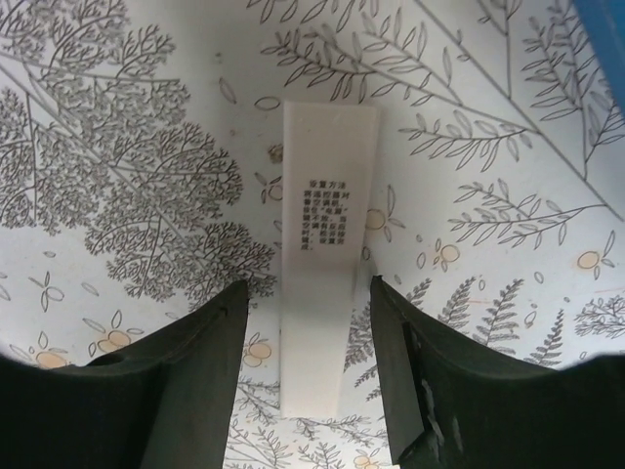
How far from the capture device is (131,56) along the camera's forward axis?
0.107 meters

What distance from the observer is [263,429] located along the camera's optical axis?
201 millimetres

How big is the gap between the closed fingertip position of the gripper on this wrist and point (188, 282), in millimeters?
47

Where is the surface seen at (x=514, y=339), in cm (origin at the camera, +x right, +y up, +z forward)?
(9.0, -4.5, 17.0)

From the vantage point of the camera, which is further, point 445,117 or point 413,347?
point 445,117

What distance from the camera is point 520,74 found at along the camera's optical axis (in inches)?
4.41

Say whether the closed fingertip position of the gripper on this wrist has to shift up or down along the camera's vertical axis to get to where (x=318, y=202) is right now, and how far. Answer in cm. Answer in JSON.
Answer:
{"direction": "up", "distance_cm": 3.1}

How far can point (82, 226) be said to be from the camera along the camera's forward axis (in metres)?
0.136

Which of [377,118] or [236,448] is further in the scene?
[236,448]

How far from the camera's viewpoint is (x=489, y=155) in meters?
0.125

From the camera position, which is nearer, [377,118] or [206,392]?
[206,392]

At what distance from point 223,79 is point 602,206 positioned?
13.6 centimetres

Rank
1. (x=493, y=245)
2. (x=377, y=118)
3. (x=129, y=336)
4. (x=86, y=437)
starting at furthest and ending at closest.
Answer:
(x=129, y=336) > (x=493, y=245) > (x=377, y=118) > (x=86, y=437)

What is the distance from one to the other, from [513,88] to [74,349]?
0.647 feet

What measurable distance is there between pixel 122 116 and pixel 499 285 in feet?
0.490

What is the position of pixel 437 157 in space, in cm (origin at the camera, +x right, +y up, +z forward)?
(4.1, 2.6, 12.5)

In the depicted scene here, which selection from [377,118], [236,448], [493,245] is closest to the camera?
[377,118]

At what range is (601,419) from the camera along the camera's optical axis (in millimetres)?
35

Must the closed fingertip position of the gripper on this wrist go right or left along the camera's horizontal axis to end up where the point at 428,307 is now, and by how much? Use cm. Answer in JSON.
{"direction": "right", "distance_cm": 4.9}

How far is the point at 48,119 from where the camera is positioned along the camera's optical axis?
11.6 centimetres

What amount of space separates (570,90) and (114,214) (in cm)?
15.3

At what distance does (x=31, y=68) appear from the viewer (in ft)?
0.356

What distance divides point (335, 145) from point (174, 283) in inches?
3.27

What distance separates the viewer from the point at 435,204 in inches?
5.27

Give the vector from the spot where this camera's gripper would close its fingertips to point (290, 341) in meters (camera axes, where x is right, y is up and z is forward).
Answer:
(-0.008, -0.025, 0.017)

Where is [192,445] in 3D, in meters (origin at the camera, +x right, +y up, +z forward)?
(-0.025, -0.043, 0.080)
